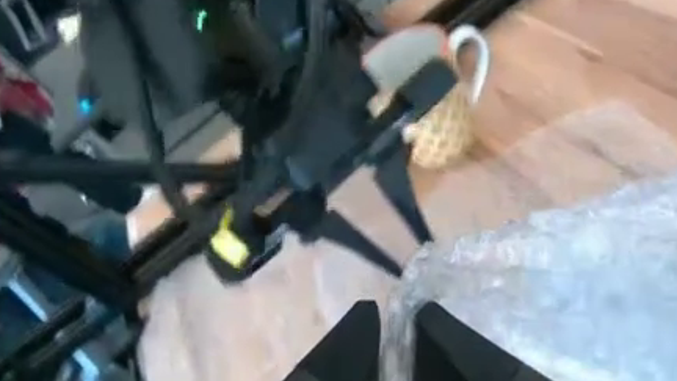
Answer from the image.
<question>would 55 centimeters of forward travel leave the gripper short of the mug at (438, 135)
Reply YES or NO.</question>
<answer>NO</answer>
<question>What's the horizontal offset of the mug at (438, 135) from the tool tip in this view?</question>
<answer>Around 6.0 centimeters to the right.</answer>
